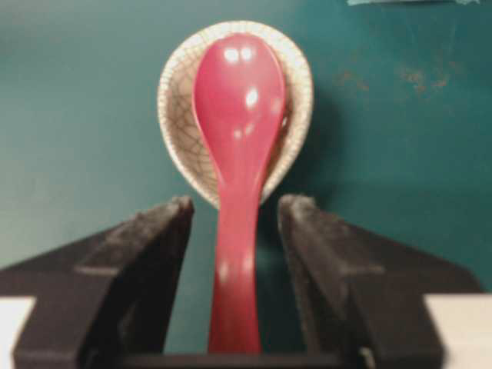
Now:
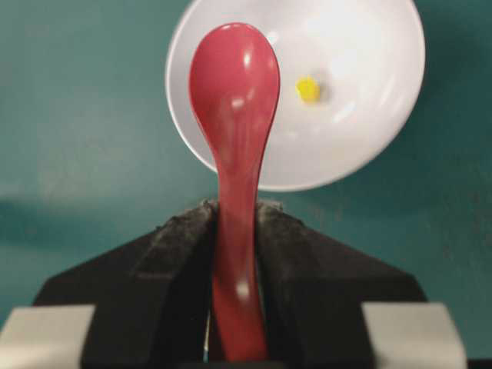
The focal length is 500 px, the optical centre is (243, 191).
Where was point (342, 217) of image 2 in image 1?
[446, 80]
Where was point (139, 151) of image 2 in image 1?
out of view
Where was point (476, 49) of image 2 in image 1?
out of view
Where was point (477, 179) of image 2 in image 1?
out of view
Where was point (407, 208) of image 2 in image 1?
out of view
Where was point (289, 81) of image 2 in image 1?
out of view
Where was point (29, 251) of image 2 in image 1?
out of view
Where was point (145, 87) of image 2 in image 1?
out of view
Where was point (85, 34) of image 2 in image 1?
out of view
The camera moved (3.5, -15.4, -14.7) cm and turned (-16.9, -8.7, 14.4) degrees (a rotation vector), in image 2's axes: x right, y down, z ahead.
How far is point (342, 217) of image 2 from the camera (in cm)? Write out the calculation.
Match in image 1: (446, 80)
Lens distortion: small
Corrected for the turn = (446, 80) rotated by (16.9, 8.7, -14.4) degrees = (514, -179)
Parallax in y = -179 - 217 = -396 px
Pixels from centre = -179 - 191 = -370 px
Depth = (focal length * move down - pixels from centre * move ahead) / parallax = (500 * (-15.4) - (-370) * (-14.7)) / (-396) = (-7700 - 5439) / (-396) = -13139 / (-396) = 33.2 cm
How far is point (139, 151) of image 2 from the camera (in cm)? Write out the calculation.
Match in image 1: out of view, so can't triangulate
Depth ~ 38.7 cm
